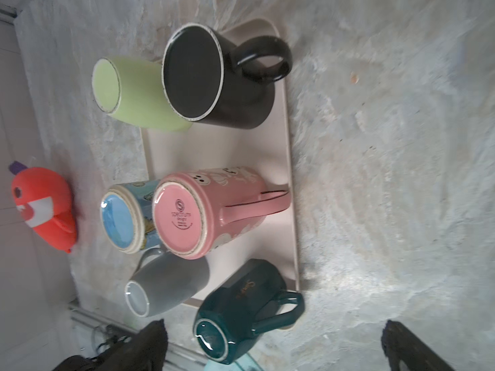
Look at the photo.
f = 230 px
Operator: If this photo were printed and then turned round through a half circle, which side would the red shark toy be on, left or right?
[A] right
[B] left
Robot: A
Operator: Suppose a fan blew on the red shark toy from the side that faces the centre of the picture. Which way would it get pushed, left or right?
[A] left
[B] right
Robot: A
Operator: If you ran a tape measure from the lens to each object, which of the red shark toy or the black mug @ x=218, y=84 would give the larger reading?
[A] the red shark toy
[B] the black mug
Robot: A
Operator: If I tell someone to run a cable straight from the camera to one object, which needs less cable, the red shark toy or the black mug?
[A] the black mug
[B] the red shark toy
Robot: A
